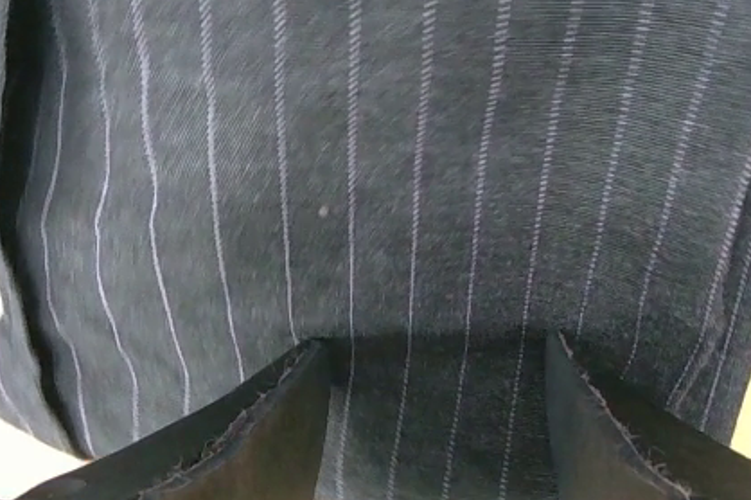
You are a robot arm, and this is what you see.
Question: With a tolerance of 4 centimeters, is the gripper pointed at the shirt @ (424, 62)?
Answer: no

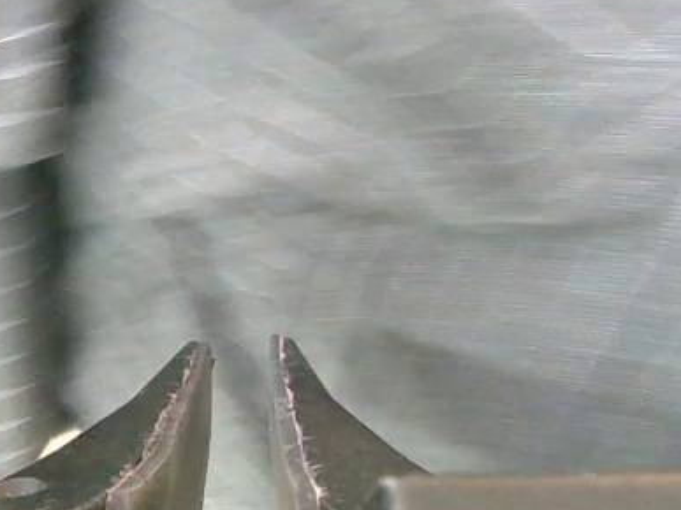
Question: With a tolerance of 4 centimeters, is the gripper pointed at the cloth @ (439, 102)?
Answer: no

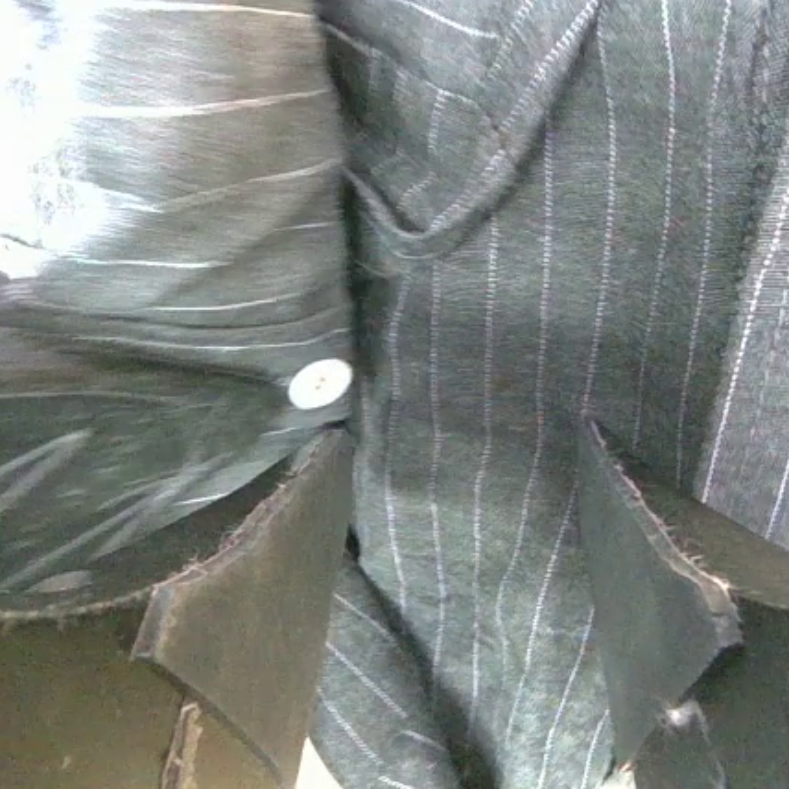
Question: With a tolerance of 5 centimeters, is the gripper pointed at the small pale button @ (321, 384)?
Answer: yes

